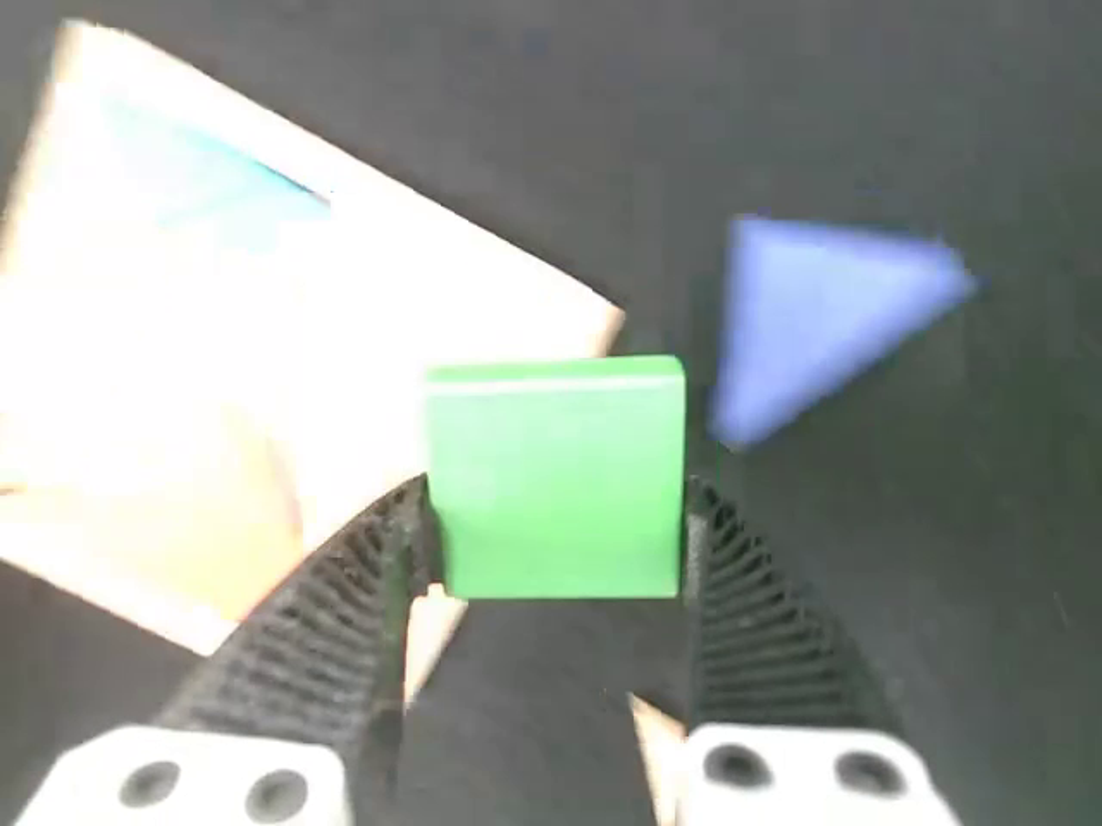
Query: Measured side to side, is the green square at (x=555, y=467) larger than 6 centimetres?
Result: nope
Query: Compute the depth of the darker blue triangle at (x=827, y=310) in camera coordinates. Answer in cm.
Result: The darker blue triangle at (x=827, y=310) sits about 17.3 centimetres away.
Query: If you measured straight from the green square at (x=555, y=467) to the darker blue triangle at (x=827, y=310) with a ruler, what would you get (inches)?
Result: It's about 3.4 inches.
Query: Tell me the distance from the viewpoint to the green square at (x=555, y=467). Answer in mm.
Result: It's roughly 121 millimetres from the lens.
